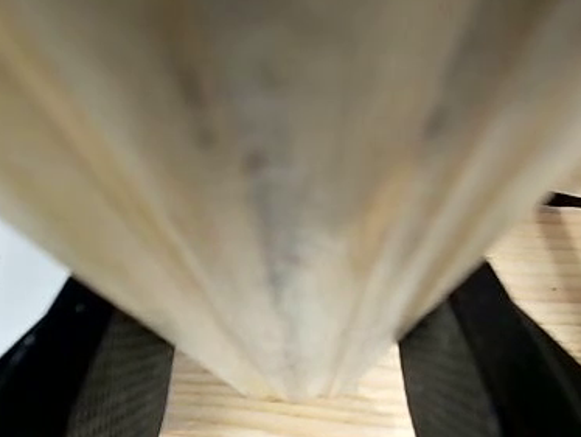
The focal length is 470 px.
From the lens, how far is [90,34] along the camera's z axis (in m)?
0.037

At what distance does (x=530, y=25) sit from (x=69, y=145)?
0.042 meters

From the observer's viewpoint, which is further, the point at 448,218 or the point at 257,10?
the point at 448,218

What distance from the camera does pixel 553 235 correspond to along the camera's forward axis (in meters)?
0.202

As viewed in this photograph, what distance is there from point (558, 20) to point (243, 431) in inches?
6.21

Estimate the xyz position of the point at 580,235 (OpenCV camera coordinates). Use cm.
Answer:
(12.6, 0.7, 20.2)

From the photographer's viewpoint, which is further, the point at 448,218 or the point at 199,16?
the point at 448,218

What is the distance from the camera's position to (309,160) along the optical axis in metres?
0.048

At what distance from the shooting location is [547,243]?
0.201 m

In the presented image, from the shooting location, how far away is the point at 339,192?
0.173 feet

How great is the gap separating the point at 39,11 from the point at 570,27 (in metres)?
0.044

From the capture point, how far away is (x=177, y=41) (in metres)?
0.038

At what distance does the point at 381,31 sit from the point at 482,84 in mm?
11

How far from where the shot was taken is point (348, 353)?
0.277ft

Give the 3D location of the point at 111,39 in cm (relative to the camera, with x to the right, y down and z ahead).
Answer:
(-1.4, -1.4, 3.8)

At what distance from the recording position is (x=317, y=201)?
0.054 meters

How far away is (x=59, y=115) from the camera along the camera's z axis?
42 mm

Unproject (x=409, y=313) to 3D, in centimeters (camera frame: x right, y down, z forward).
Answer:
(1.9, 1.5, 7.4)
